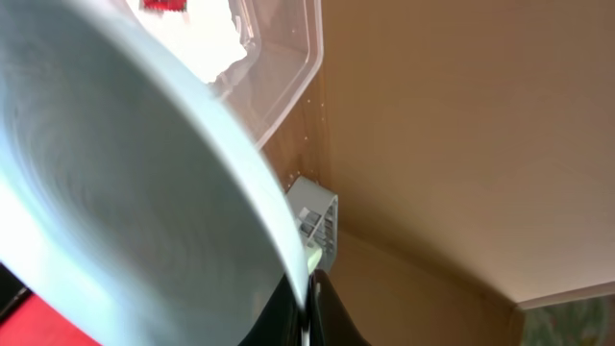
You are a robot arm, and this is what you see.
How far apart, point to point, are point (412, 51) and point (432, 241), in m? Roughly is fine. Approx. 0.67 meters.
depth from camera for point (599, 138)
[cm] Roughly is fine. Approx. 46 centimeters.
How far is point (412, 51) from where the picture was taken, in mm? Approx. 511 millimeters.
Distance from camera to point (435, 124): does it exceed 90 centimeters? No.
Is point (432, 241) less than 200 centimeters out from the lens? Yes.
